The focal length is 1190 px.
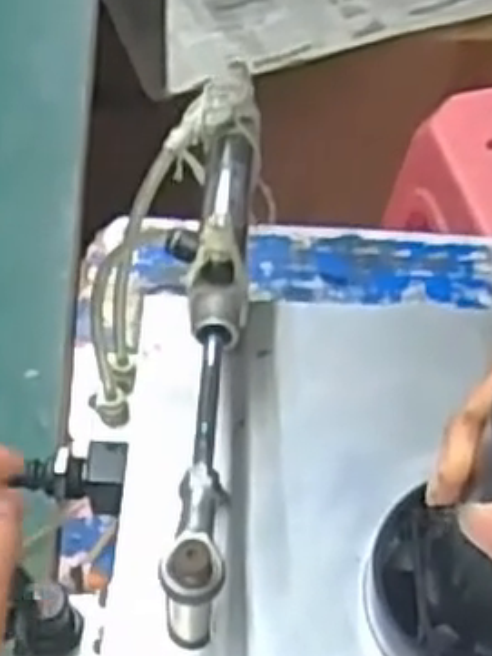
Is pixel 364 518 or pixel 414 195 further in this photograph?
pixel 414 195

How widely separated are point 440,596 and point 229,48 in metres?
1.12

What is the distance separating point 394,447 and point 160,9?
1115 millimetres

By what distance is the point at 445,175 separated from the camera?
1242 mm

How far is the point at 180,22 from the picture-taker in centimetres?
149.3

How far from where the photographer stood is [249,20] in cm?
150.0

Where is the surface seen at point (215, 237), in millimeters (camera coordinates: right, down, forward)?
(-12, -35, 470)

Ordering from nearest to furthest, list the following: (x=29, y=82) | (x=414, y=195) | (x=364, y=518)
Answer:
1. (x=364, y=518)
2. (x=29, y=82)
3. (x=414, y=195)

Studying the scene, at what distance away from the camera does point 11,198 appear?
0.81 metres

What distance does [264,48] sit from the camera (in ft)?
4.83

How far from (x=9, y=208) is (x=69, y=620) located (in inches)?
15.16

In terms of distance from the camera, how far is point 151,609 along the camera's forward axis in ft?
1.52

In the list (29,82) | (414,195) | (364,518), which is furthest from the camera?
(414,195)

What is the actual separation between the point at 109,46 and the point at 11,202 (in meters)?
0.76

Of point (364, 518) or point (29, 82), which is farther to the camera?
point (29, 82)

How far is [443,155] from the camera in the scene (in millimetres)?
1250

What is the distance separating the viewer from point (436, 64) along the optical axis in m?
1.53

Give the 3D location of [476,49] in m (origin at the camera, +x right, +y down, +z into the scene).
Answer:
(0.282, -0.339, 1.534)

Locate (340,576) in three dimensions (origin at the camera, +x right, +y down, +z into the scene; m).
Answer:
(0.037, 0.099, 0.470)

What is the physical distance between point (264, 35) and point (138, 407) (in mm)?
1040

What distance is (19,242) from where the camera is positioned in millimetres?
783

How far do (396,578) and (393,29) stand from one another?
1.12 meters
